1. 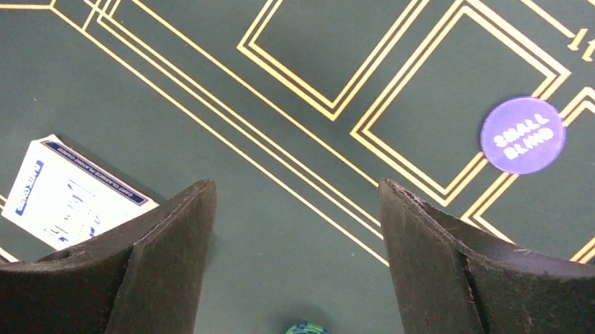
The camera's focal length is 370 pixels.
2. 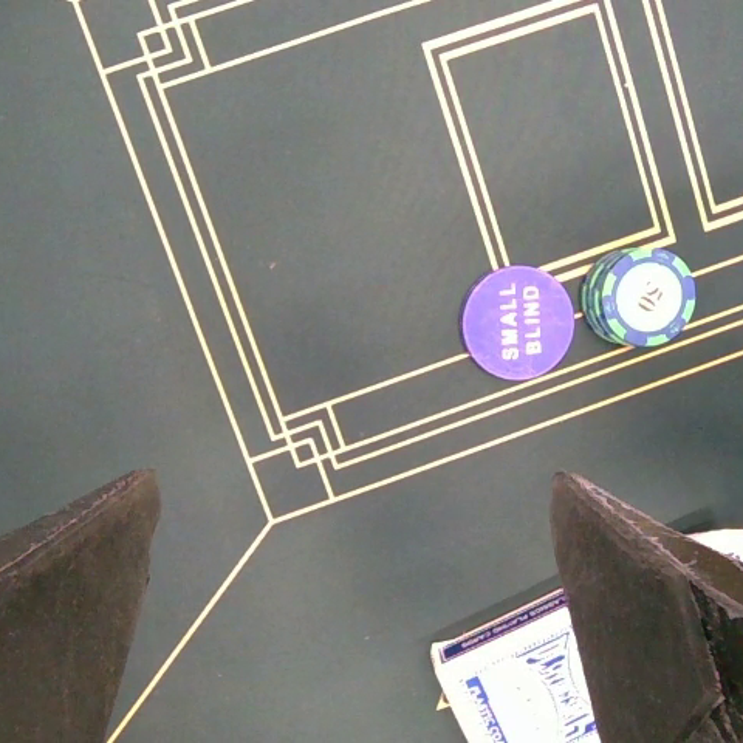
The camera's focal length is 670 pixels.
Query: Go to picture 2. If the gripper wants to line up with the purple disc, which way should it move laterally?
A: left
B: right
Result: B: right
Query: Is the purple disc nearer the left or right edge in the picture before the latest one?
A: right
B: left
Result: A: right
